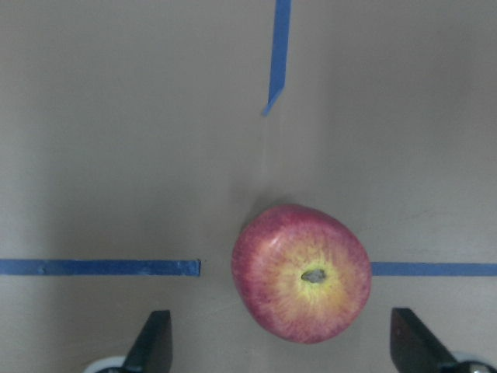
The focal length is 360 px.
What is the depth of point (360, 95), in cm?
25.0
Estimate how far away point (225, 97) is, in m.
0.236
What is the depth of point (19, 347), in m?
0.230
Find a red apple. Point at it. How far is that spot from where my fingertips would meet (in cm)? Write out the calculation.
Where the fingertips would meet: pixel (278, 317), depth ≈ 16.0 cm
Red apple: pixel (300, 267), depth ≈ 19.2 cm
Ahead = object depth − fingertip depth = 19.2 − 16.0 = 3.2 cm
Right of the fingertips ≈ 1.4 cm
Down from the fingertips ≈ -1.5 cm
Distance = √(ahead² + right² + down²) = √(3.2² + 1.4² + (-1.5)²) = 3.8 cm
